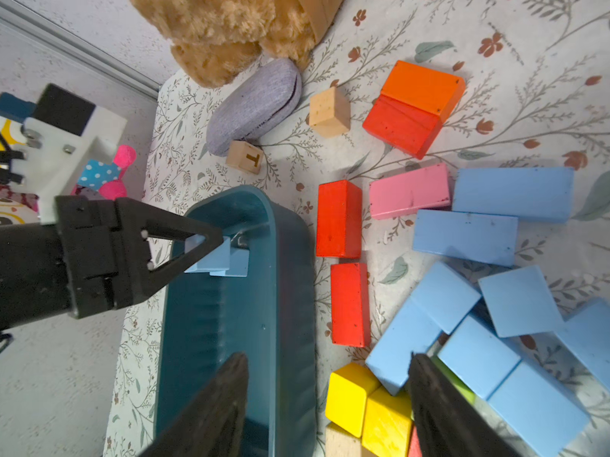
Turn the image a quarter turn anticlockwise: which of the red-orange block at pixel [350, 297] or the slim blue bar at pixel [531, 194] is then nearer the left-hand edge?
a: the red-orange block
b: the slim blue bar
b
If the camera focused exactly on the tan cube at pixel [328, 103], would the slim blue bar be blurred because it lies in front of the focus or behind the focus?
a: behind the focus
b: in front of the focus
b
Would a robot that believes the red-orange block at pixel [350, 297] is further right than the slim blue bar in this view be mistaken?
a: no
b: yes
b
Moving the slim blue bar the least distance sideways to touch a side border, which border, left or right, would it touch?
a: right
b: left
a
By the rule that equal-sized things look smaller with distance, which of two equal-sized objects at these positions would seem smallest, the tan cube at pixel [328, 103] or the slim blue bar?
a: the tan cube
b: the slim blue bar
a
